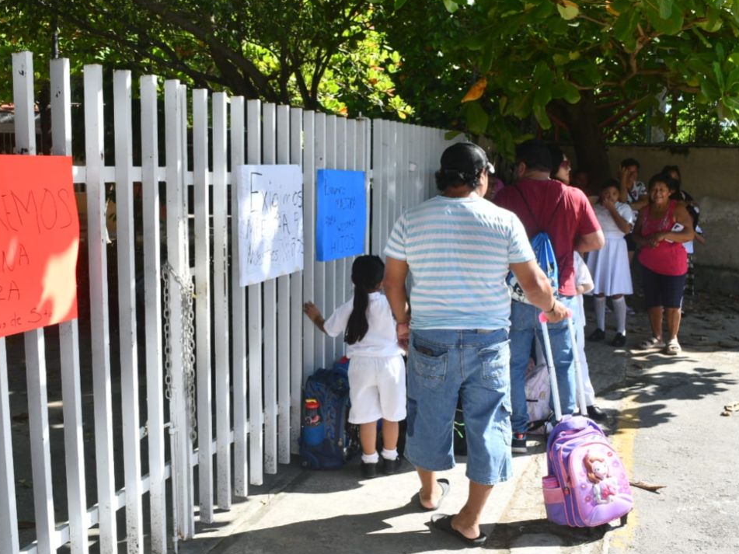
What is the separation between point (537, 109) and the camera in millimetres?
7869

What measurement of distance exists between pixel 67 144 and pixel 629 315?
9203 mm

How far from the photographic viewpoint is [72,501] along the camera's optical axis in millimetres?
3598

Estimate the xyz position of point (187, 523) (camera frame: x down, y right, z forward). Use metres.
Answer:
(1.24, -0.91, 4.42)

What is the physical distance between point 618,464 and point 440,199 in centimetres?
170

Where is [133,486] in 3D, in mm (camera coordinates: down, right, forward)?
(951, -1074, 3995)

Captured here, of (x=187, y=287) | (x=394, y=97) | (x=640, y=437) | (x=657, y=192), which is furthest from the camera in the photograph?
(x=394, y=97)

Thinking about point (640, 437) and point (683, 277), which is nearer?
point (640, 437)

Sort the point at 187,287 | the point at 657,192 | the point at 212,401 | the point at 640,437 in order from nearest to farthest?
the point at 187,287, the point at 212,401, the point at 640,437, the point at 657,192

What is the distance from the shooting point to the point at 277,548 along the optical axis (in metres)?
4.37

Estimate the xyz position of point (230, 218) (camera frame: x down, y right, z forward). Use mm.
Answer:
(-343, -819, 5213)

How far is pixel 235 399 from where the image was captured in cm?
494

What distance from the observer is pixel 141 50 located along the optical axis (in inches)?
409

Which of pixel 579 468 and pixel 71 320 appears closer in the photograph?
pixel 71 320

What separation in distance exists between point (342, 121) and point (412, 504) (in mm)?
2520

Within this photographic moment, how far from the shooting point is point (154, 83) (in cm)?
399

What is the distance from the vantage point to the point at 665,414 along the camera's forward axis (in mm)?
7012

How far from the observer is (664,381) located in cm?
806

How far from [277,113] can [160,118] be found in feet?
14.7

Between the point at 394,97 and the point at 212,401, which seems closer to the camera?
the point at 212,401

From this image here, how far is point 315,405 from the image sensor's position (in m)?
5.48

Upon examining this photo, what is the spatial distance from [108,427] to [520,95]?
5.31 meters

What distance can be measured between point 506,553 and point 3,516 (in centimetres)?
242
